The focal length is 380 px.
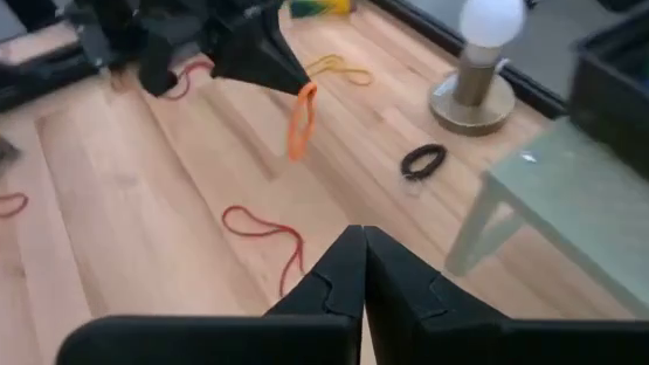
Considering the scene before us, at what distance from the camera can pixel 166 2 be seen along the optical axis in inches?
11.26

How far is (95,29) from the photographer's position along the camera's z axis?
590 millimetres

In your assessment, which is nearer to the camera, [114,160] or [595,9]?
[114,160]

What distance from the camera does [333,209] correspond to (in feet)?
1.31

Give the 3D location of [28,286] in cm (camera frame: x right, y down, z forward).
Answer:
(-29.1, 10.2, 37.6)

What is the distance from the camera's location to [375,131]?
45.7cm

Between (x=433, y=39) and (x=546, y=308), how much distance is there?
39.1cm

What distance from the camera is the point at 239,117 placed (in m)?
0.49

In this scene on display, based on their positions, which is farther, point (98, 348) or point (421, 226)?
point (421, 226)

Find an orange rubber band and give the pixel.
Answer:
[301,121]

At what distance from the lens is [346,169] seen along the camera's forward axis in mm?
428

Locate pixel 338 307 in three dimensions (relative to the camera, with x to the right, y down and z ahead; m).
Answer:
(0.002, 0.020, 0.061)

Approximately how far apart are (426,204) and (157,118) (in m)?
0.36

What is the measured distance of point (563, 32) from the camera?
1.85 m

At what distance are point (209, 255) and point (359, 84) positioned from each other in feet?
0.95

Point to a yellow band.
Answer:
(338, 73)

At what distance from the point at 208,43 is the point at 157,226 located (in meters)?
0.21

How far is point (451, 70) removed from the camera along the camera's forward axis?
508 millimetres

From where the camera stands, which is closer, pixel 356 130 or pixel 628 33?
pixel 628 33
